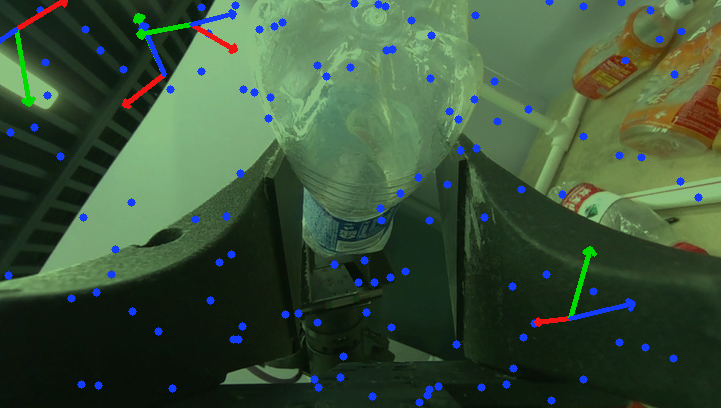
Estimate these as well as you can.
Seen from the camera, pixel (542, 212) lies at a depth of 0.07 metres.
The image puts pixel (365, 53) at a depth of 0.09 metres.
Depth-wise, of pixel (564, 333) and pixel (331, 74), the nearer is pixel (564, 333).
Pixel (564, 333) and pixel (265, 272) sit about 0.07 metres from each other.
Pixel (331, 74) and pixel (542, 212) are 0.06 metres apart.
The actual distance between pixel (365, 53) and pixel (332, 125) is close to 0.02 metres.
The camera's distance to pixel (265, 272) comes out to 0.09 metres.
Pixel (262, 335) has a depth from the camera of 0.09 metres.
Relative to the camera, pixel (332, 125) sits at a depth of 0.10 metres.
